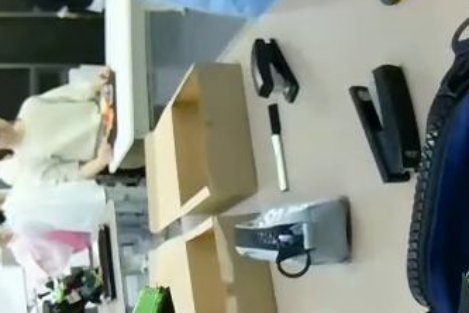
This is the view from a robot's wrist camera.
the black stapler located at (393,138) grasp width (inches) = 2.2
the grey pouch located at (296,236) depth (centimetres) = 58.9
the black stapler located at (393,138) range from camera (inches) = 20.0
